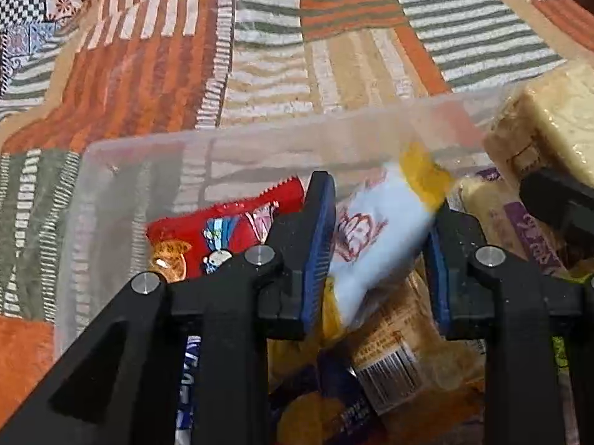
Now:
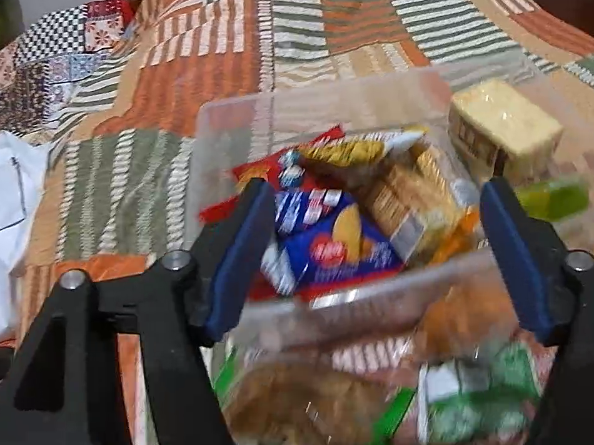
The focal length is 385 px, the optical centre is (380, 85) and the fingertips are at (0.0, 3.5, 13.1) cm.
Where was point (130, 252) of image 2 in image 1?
[36, 317]
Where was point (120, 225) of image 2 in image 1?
[22, 283]
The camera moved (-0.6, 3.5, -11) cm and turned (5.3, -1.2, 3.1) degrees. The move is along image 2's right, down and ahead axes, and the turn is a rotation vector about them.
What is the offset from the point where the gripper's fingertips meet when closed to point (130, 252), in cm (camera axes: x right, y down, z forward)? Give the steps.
Match in image 1: (36, 317)
Lens distortion: too large to triangulate
Depth by eye ≈ 22.5 cm
Right of the camera ≈ -18.8 cm
Down from the camera ≈ 12.6 cm
From the fingertips = (right, down, depth) - fingertips = (-18.8, 12.6, 22.5) - (0.0, 3.5, 13.1) = (-18.8, 9.1, 9.4) cm
Would closing now pinch that exact spot? no
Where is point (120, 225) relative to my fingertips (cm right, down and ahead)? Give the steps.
Match in image 1: (22, 283)
Lens distortion: too large to triangulate
Depth by eye ≈ 23.4 cm
Right of the camera ≈ -20.1 cm
Down from the camera ≈ 10.8 cm
From the fingertips = (right, down, depth) - fingertips = (-20.1, 10.8, 23.4) - (0.0, 3.5, 13.1) = (-20.1, 7.3, 10.3) cm
Would closing now pinch that exact spot? no
